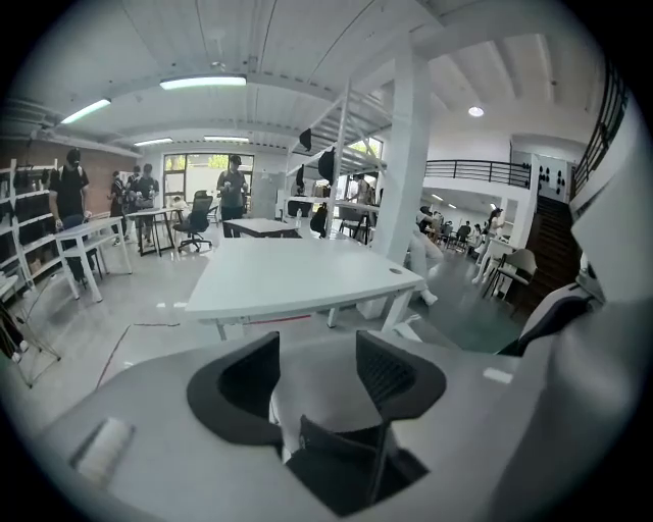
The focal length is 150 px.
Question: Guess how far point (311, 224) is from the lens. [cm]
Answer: 118.2

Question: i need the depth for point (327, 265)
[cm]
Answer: 58.7

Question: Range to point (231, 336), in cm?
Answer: 95.0

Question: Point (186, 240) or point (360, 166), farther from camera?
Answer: point (186, 240)

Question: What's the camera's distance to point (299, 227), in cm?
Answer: 204.0

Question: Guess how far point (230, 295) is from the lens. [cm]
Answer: 33.7

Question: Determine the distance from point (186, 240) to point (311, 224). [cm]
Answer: 316.9

